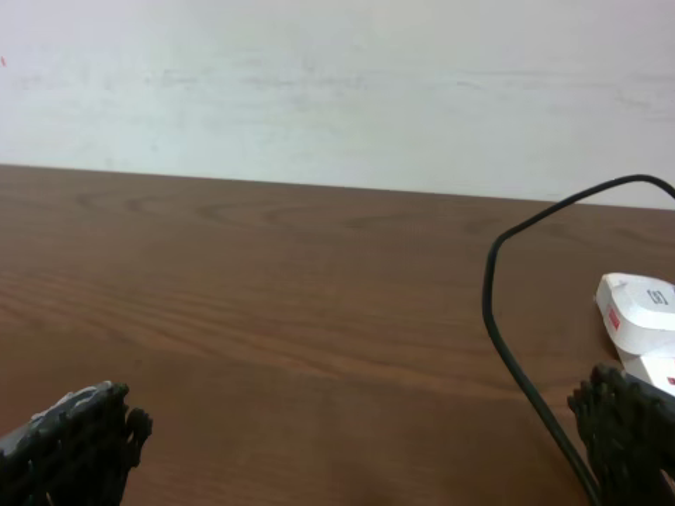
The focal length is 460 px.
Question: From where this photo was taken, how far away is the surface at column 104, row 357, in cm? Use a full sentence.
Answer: Measured from the camera, the surface at column 104, row 357 is 35.9cm away.

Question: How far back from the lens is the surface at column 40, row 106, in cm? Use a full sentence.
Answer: The surface at column 40, row 106 is at a depth of 68.0cm.

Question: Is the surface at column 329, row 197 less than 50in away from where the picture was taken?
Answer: yes

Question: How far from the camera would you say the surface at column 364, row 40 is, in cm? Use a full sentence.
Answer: The range from the camera to the surface at column 364, row 40 is 52.6cm.

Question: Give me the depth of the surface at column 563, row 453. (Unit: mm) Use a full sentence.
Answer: The surface at column 563, row 453 lies at roughly 269mm from the camera.

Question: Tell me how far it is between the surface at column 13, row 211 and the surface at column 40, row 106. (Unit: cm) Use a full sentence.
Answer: The direct distance between the surface at column 13, row 211 and the surface at column 40, row 106 works out to 17.9cm.

